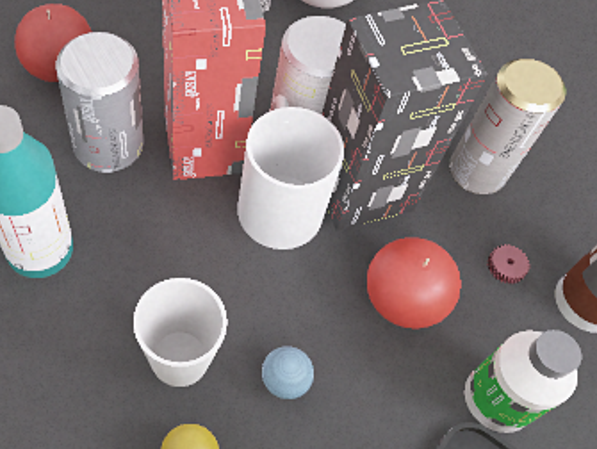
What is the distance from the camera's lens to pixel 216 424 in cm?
60.8

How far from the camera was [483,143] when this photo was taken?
68.0cm

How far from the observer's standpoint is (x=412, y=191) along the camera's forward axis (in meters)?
0.684

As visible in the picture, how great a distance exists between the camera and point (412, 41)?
0.559m

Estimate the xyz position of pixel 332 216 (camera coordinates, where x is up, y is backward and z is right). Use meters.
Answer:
(0.007, -0.703, 0.029)

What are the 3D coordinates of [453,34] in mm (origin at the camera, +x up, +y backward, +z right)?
(134, -567, 108)

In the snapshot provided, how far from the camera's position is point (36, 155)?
1.734 ft

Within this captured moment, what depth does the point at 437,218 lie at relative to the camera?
28.49 inches

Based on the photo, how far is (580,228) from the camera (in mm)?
738

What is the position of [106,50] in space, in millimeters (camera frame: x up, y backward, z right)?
(140, -613, -154)

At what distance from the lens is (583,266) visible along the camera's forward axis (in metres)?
0.657

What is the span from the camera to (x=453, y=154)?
739 mm
